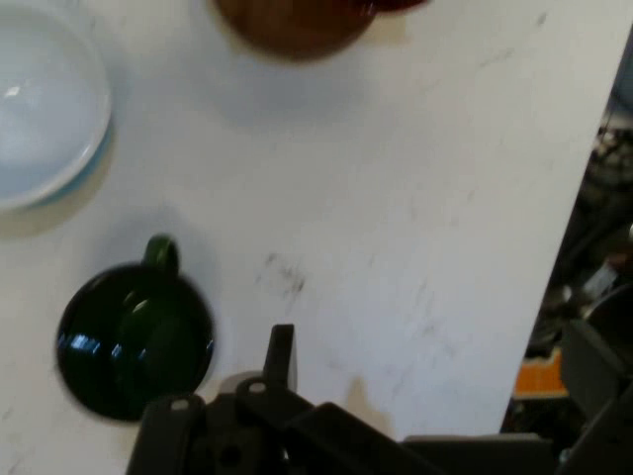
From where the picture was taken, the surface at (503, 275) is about 440 millimetres away.
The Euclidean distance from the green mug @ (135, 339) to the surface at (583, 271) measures 602 millimetres.
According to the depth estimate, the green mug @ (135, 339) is 392 millimetres from the camera.
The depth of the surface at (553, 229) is 449 millimetres.
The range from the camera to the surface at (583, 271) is 778 millimetres.
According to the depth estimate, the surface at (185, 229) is 447 millimetres from the camera.
